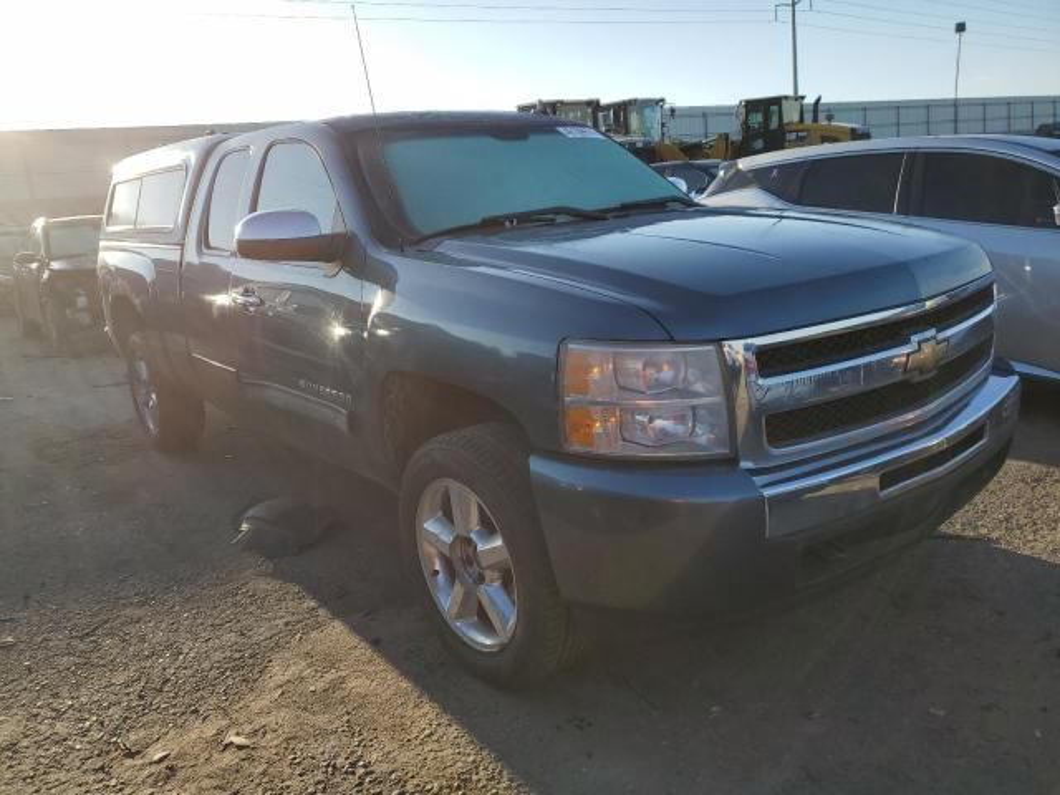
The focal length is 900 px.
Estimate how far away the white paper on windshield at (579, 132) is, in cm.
434.4
